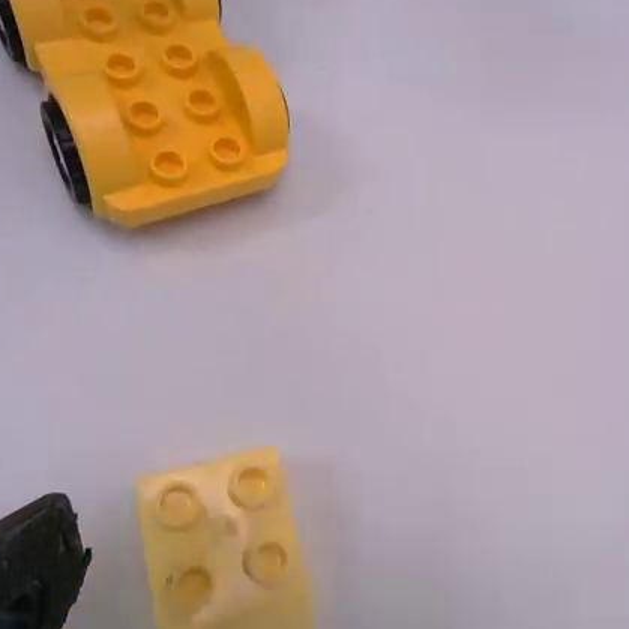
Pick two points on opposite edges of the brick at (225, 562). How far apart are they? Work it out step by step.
Actual size ≈ 3.2 cm
Endpoints: (147, 576), (299, 550)
Size in pixels = √((299 − 147)² + (576 − 550)²) = 154 px
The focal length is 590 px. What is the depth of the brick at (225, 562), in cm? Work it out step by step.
Depth = focal length × actual size ÷ size in pixels = 590 × 3.2 ÷ 154 = 12.3 cm
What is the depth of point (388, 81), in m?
0.219
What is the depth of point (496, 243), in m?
0.208
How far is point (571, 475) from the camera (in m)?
0.184
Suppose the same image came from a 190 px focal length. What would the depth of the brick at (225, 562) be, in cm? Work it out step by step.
Depth = focal length × actual size ÷ size in pixels = 190 × 3.2 ÷ 154 = 3.9 cm
